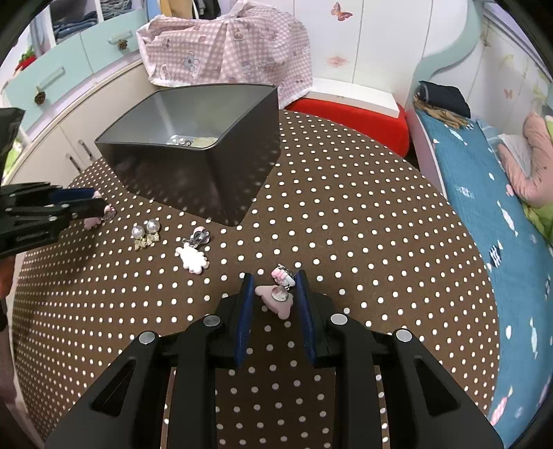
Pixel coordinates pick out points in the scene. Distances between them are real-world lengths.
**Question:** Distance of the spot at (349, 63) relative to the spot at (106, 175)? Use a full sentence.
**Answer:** Between the spot at (106, 175) and the spot at (349, 63), the distance is 1428 mm.

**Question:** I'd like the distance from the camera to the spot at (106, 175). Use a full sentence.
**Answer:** The spot at (106, 175) appears at a camera distance of 209 mm.

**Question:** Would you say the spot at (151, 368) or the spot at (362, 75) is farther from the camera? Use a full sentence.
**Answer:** Between the spot at (362, 75) and the spot at (151, 368), the one that lies farther from the camera is the spot at (362, 75).

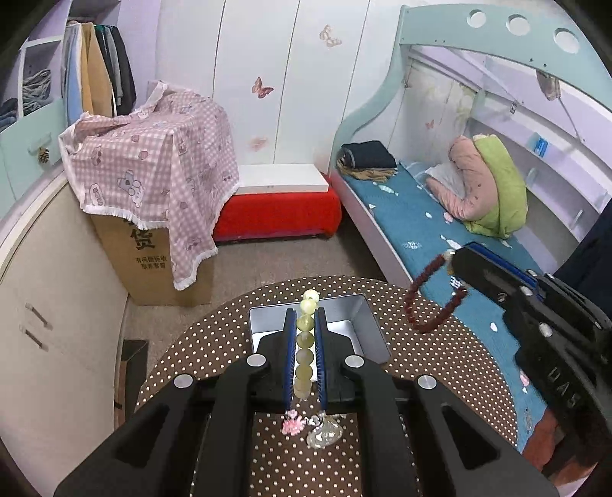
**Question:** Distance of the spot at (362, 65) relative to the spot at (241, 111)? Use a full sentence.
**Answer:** Between the spot at (241, 111) and the spot at (362, 65), the distance is 804 mm.

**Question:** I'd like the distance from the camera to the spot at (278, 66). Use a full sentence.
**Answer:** The spot at (278, 66) appears at a camera distance of 1014 mm.

